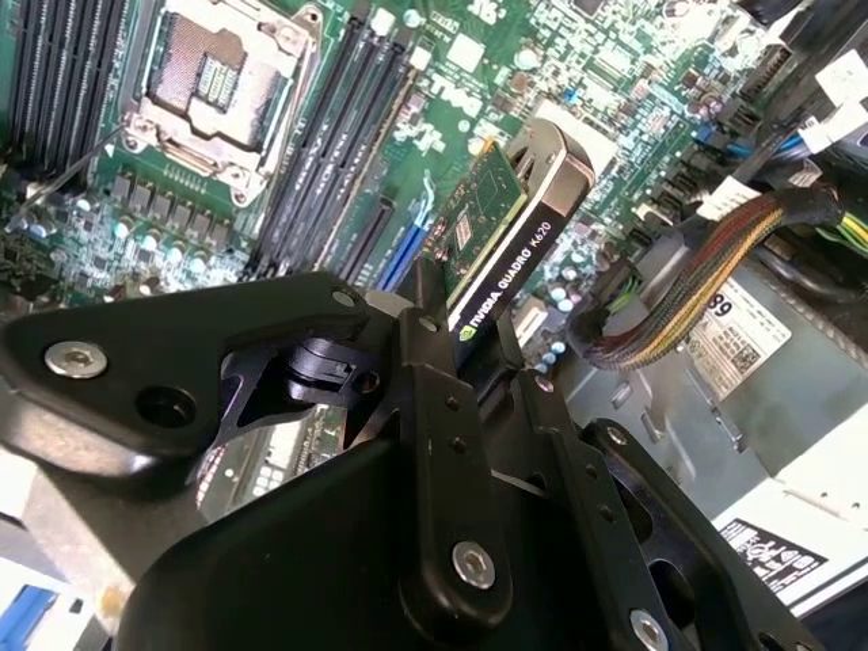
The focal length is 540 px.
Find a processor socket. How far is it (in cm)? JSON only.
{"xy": [231, 68], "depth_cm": 24.3}
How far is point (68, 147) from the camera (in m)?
0.26
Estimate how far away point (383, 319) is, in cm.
12.0
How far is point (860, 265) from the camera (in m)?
0.24
